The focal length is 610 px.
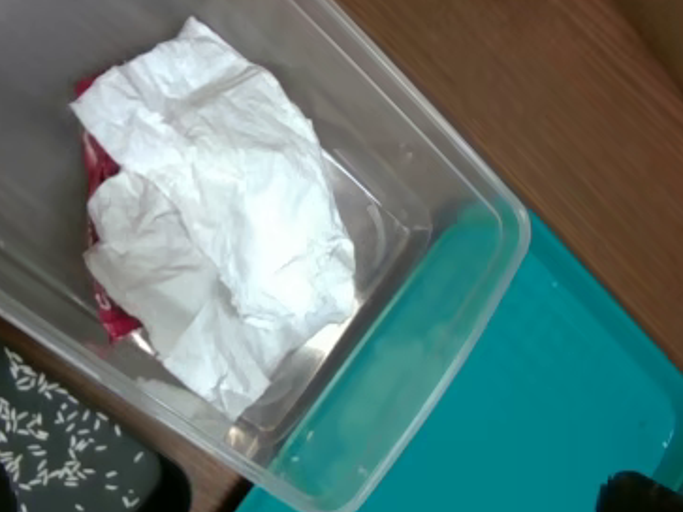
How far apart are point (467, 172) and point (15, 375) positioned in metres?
0.255

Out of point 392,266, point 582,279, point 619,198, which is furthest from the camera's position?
point 619,198

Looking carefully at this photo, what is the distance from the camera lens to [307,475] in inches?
14.26

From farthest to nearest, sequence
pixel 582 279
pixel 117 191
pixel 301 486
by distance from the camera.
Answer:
pixel 582 279, pixel 301 486, pixel 117 191

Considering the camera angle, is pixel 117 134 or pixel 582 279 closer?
pixel 117 134

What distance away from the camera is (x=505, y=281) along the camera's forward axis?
1.022ft

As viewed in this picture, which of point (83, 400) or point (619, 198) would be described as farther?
point (619, 198)

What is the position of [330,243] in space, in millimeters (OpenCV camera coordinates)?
(-7, -7, 345)

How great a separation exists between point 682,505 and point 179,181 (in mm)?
253

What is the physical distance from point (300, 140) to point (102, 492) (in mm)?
222

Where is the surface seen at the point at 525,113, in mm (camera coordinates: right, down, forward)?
(131, -101, 447)

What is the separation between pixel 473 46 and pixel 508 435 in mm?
274

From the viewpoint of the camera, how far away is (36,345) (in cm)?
31.4

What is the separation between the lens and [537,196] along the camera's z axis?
45.2 cm

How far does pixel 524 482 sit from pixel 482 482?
37mm

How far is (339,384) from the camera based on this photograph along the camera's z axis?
37.6 centimetres

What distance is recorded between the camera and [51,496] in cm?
31.7

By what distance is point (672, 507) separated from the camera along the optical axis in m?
0.080

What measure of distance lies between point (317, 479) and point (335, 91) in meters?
0.218

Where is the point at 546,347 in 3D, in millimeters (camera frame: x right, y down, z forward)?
(149, 67, 452)

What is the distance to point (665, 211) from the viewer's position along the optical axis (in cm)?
50.5

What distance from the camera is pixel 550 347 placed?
454 millimetres
